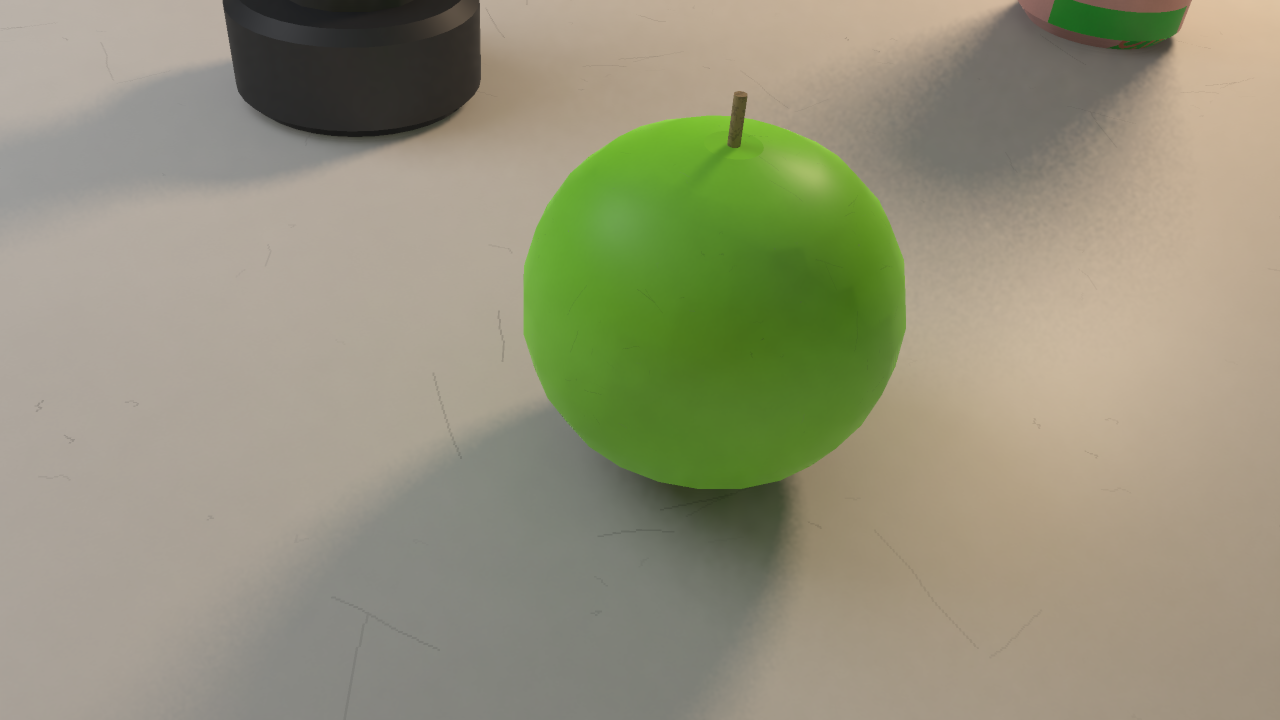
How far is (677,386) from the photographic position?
0.641ft

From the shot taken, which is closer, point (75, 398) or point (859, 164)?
point (75, 398)

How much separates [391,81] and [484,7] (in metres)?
0.116

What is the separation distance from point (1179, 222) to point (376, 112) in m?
0.249

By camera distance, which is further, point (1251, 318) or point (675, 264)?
point (1251, 318)

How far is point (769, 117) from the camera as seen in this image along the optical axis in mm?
379

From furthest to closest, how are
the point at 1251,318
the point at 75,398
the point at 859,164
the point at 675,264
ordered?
the point at 859,164, the point at 1251,318, the point at 75,398, the point at 675,264

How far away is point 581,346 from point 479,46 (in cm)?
19.8

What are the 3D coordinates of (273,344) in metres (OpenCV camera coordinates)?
(-0.088, -0.004, 0.265)

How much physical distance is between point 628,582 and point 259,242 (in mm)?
150

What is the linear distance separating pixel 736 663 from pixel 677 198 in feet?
0.279

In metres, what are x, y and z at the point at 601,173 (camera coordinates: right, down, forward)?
(-0.007, -0.035, 0.208)

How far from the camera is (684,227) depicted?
19.4 cm

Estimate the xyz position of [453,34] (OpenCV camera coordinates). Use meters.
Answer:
(-0.058, -0.101, 0.343)

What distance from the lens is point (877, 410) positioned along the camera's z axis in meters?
0.262

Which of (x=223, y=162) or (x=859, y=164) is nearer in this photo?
(x=223, y=162)

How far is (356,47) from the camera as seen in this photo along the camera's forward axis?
0.326m

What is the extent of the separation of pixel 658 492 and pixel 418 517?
5.0 cm

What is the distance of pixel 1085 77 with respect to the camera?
0.425 m

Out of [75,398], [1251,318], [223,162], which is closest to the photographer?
[75,398]

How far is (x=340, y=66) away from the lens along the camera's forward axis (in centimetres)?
32.9

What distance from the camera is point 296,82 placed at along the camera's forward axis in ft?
1.094

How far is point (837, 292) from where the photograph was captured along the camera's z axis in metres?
0.196
